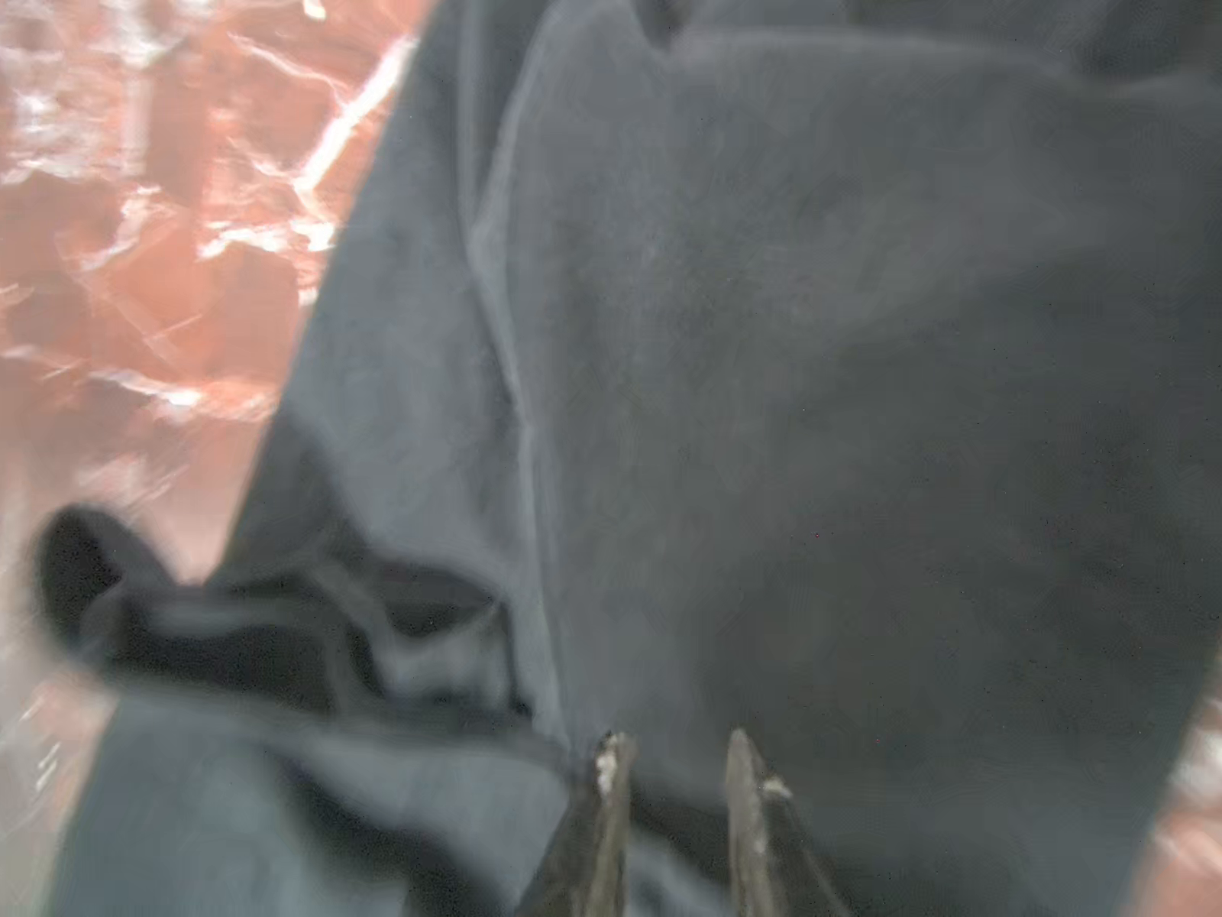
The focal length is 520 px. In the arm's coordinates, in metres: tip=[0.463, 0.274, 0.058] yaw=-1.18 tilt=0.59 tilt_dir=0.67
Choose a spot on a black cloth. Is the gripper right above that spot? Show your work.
Black cloth: at (851, 351)
Where the gripper would land: (691, 695)
Error right in the image ≈ 0.041 m
Error up in the image ≈ 0.077 m
Image right, in the arm's axes = (cos(yaw), sin(yaw)) = (cos(-1.18), sin(-1.18)) = (0.381, -0.925)
Image up, in the arm's axes = (-sin(yaw), cos(yaw)) = (0.925, 0.381)
Move = error right * image right + error up * image up = 0.041 * (0.381, -0.925) + 0.077 * (0.925, 0.381) = (0.087, -0.009) m
New position = tip + move = (0.463, 0.274) + (0.087, -0.009) = (0.550, 0.265) m
Distance to move = sqrt(0.087^2 + (-0.009)^2) = 0.087 m
Lined up (within 0.02 m)? 0.087 >= 0.02, so no
